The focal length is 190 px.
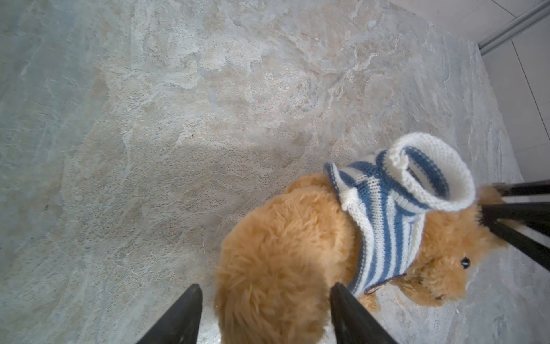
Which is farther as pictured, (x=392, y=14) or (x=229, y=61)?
(x=392, y=14)

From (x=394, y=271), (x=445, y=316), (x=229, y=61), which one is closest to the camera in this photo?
(x=394, y=271)

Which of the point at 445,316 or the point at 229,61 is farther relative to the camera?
the point at 445,316

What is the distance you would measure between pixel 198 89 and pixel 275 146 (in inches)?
4.55

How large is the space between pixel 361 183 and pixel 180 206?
17.0 centimetres

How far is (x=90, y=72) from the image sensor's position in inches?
7.78

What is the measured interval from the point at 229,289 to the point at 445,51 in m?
0.713

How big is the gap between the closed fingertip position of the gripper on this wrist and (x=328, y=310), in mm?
35

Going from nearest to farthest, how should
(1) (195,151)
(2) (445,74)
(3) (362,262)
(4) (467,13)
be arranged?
(3) (362,262) < (1) (195,151) < (2) (445,74) < (4) (467,13)

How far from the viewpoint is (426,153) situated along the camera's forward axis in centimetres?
12.9

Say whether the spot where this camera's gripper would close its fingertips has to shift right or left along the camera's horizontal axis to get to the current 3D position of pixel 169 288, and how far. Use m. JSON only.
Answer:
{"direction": "left", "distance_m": 0.090}

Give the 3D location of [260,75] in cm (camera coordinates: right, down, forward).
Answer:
(-0.6, -14.2, 27.1)

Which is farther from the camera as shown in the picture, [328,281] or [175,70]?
[175,70]

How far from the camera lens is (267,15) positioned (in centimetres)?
30.1

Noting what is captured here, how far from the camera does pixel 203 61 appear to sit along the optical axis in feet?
0.804

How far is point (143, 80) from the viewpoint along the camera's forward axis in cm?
21.4

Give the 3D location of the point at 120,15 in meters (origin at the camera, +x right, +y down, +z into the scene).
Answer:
(-0.166, -0.181, 0.221)

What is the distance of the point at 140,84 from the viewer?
21.2 centimetres

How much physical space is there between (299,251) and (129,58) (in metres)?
0.261

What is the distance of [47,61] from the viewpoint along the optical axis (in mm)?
187

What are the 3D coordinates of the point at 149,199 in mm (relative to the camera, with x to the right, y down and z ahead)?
(-115, 15, 192)

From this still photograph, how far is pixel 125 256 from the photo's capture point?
176 millimetres

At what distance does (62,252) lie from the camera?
161 millimetres

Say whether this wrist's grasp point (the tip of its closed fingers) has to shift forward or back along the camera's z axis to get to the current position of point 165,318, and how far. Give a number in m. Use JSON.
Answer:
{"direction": "back", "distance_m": 0.024}

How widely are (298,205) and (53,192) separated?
212 millimetres

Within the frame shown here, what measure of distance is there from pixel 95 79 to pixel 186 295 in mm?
233

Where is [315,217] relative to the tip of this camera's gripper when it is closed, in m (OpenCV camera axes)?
(0.033, -0.031, 0.026)
